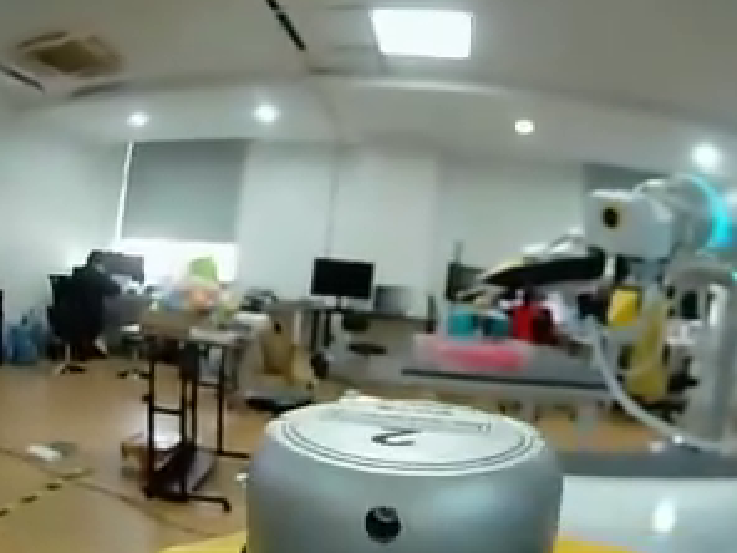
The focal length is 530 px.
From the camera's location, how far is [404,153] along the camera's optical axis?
15.876 ft

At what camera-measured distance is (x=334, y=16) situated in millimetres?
3051

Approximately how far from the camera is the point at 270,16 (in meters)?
3.040

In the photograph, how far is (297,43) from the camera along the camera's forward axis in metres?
3.449

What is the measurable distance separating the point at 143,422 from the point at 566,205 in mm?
3966

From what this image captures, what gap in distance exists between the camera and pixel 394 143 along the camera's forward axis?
4.870 m

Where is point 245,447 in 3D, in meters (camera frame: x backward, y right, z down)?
(-2.897, -0.727, 0.978)

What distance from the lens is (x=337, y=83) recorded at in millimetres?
3946

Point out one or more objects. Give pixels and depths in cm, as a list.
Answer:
- probe (399, 521): 6.6 cm

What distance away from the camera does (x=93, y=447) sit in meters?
2.504

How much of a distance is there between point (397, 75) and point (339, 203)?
4.560 ft

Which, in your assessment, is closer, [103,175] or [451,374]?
[451,374]

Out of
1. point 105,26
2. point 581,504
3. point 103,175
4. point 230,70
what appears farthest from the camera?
point 103,175

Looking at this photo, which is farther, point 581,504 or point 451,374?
point 451,374

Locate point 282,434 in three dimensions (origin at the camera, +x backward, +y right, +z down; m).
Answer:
(-0.081, -0.014, 0.025)

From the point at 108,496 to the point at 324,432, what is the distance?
7.797 ft

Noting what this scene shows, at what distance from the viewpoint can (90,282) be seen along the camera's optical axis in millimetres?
4500

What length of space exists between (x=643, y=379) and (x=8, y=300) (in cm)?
563.6
